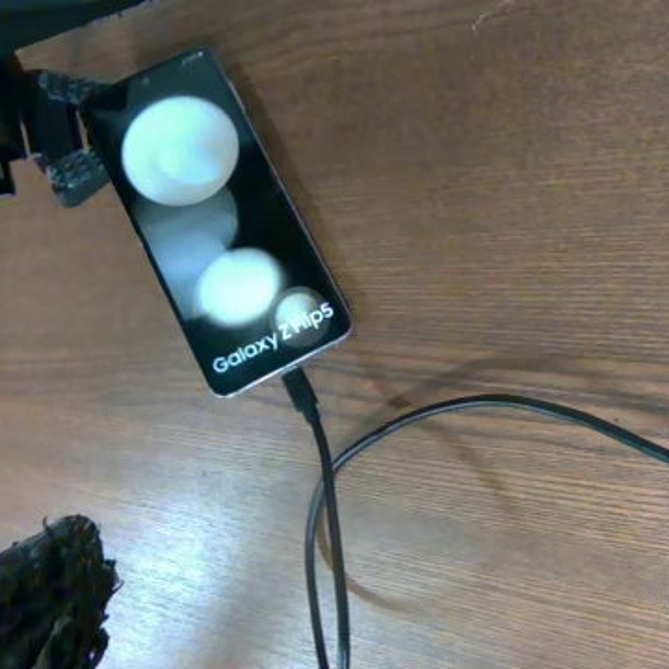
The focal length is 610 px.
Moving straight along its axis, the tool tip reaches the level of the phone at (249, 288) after 19.1 centimetres.
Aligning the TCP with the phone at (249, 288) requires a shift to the left.
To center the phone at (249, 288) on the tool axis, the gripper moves 7.1 centimetres to the left and 2.7 centimetres down.
